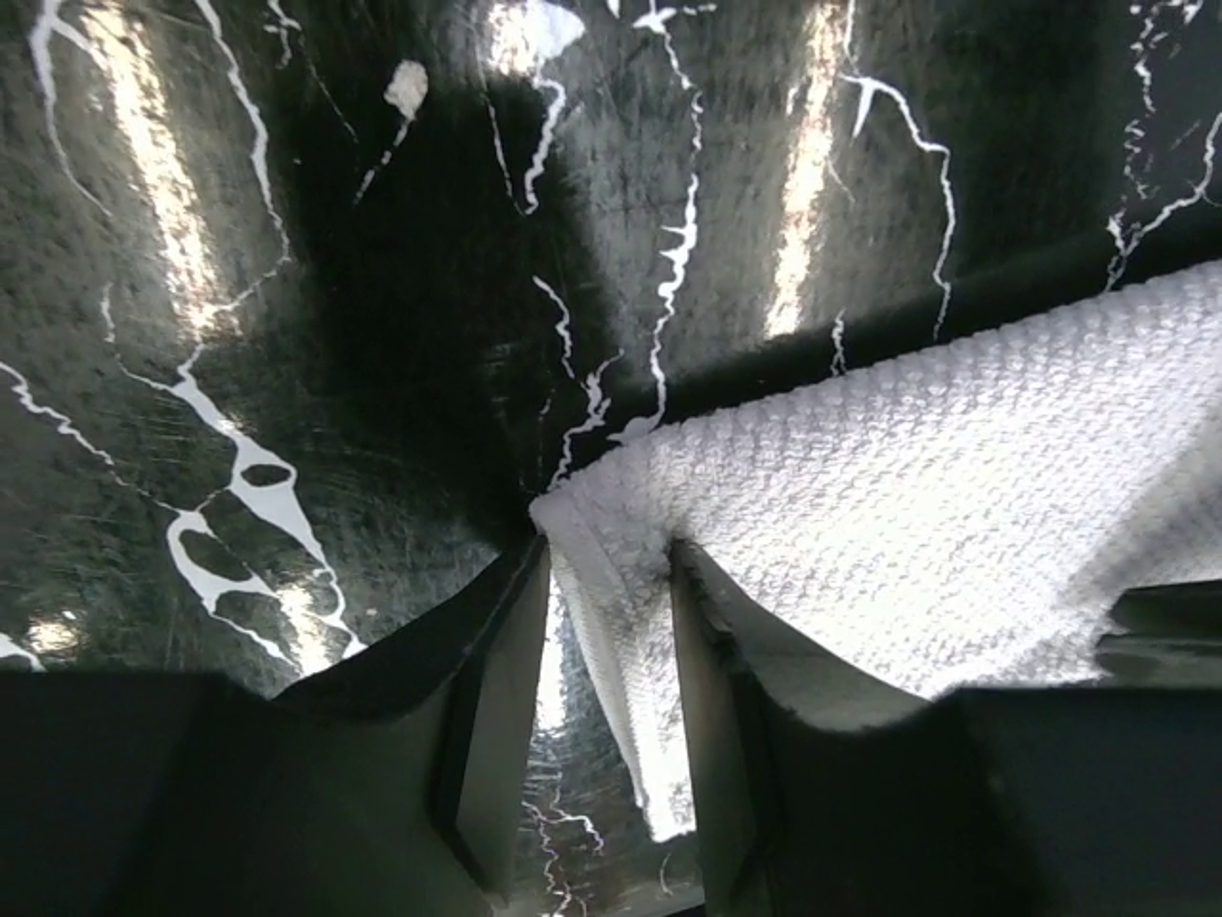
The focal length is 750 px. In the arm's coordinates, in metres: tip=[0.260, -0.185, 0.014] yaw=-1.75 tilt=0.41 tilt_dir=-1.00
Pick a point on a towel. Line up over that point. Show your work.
Towel: at (944, 511)
Where the gripper would land: (604, 562)
Gap right in the picture ≈ 0.077 m
Gap up in the picture ≈ 0.000 m
Picture right, in the arm's axes = (cos(yaw), sin(yaw)) = (cos(-1.75), sin(-1.75)) = (-0.178, -0.984)
Picture up, in the arm's axes = (-sin(yaw), cos(yaw)) = (0.984, -0.178)
Move = gap right * picture right + gap up * picture up = 0.077 * (-0.178, -0.984) + 0.000 * (0.984, -0.178) = (-0.014, -0.076) m
Goal = tip + move = (0.260, -0.185) + (-0.014, -0.076) = (0.246, -0.261) m
Distance to move = sqrt((-0.014)^2 + (-0.076)^2) = 0.077 m
Lined up to begin with (within 0.02 m)? 0.077 >= 0.02, so no
